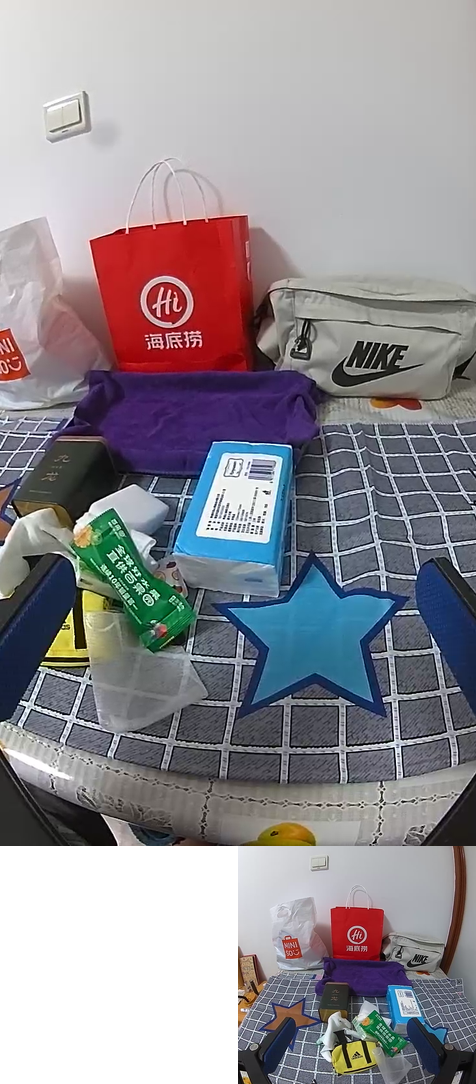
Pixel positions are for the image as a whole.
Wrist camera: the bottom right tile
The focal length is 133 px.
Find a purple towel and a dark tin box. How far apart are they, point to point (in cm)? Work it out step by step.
Purple towel: pixel (364, 977), depth: about 56.1 cm
Dark tin box: pixel (334, 999), depth: about 36.8 cm
Offset across the image: about 12.2 cm
Depth offset = 56.1 - 36.8 = 19.3 cm
Distance = sqrt(offset across the image^2 + depth offset^2) = sqrt(12.2^2 + 19.3^2) = 22.8 cm
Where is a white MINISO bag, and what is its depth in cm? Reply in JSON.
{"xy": [295, 938], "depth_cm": 47.3}
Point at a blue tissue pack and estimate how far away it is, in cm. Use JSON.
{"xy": [404, 1005], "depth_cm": 35.7}
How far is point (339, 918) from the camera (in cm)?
51.9
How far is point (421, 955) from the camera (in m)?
0.583
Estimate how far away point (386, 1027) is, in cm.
30.0
